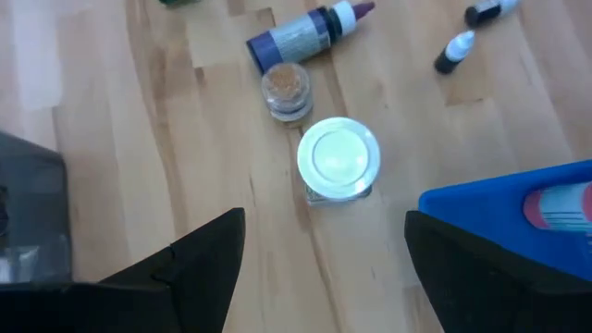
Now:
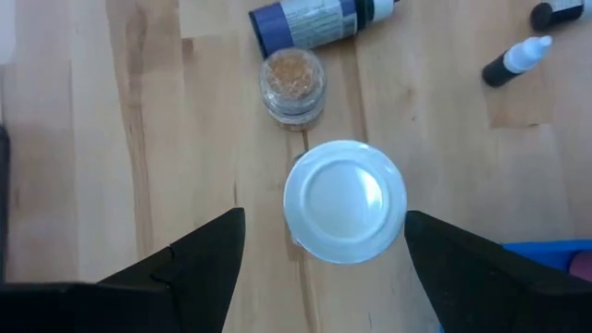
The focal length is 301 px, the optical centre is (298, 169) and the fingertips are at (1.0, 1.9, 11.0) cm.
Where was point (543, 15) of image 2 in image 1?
[472, 15]
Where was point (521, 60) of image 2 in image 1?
[457, 51]
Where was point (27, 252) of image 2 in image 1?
[87, 253]
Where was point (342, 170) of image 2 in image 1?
[332, 136]
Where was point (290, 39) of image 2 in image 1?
[280, 57]
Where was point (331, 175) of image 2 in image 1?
[327, 141]
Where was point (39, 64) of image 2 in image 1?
[83, 103]
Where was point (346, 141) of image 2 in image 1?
[330, 117]
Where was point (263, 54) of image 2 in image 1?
[260, 71]
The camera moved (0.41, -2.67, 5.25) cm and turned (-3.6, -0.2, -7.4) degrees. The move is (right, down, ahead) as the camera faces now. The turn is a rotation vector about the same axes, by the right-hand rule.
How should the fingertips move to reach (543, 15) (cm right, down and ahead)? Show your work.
Same point in image 1: (472, 15)
Lens distortion: small
Corrected for the turn = (472, 15) rotated by (3.6, 0.2, 7.4) degrees = (499, 15)
Shift in x = 499 - 543 = -44 px
Pixels from centre = 499 - 298 = 201 px
Depth = (focal length * move right - pixels from centre * move ahead) / shift = (301 * 0.41 - 201 * 5.25) / (-44) = (123.41 - 1055.25) / (-44) = -931.84 / (-44) = 21.2 cm
Right of the camera ~ 17.5 cm
Down from the camera ~ -11.0 cm
Offset = (right, down, depth) - fingertips = (17.5, -11.0, 21.2) - (1.0, 1.9, 11.0) = (16.5, -12.9, 10.2) cm
If I closed now, would that point be between the fingertips? no
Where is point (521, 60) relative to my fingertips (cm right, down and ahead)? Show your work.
Same point in image 1: (457, 51)
Lens distortion: small
Corrected for the turn = (457, 51) rotated by (3.6, 0.2, 7.4) degrees = (478, 51)
Shift in x = 478 - 521 = -43 px
Pixels from centre = 478 - 298 = 180 px
Depth = (focal length * move right - pixels from centre * move ahead) / shift = (301 * 0.41 - 180 * 5.25) / (-43) = (123.41 - 945) / (-43) = -821.59 / (-43) = 19.1 cm
Right of the camera ~ 14.3 cm
Down from the camera ~ -7.0 cm
Offset = (right, down, depth) - fingertips = (14.3, -7.0, 19.1) - (1.0, 1.9, 11.0) = (13.3, -8.9, 8.1) cm
If I closed now, would that point be between the fingertips? no
